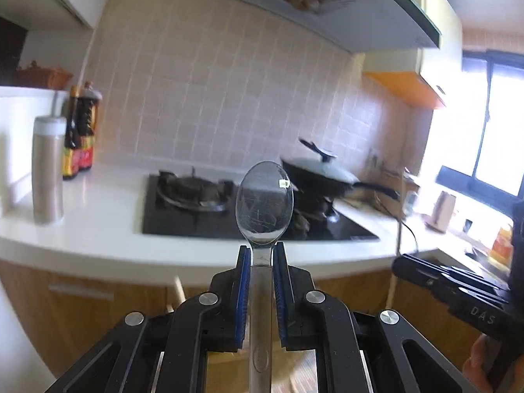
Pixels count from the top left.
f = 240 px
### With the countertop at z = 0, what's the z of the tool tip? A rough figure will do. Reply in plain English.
I'd estimate 18 cm.

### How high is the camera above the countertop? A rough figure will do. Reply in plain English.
It's 24 cm up.

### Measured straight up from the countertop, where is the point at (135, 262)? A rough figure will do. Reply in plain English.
Its height is 0 cm.

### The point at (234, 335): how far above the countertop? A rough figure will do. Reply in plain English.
Its height is 18 cm.

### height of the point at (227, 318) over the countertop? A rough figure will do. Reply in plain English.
It's 18 cm up.

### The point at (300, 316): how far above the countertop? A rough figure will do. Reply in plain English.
Its height is 19 cm.

